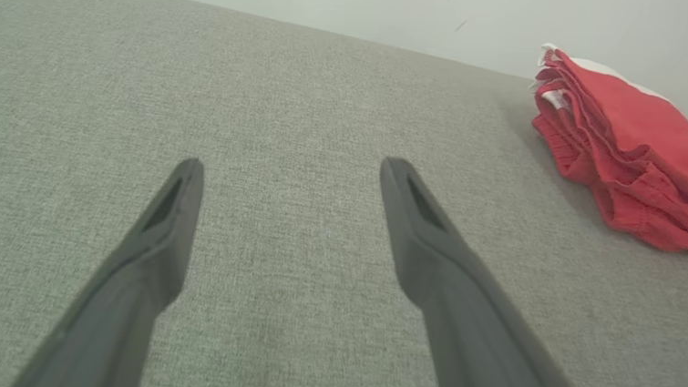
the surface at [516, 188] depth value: 30 centimeters.
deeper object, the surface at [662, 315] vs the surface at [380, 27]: The surface at [380, 27].
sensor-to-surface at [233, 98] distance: 29 centimeters.
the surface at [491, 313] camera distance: 7 centimeters.
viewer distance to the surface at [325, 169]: 26 centimeters.
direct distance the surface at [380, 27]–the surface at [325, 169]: 45 centimeters.
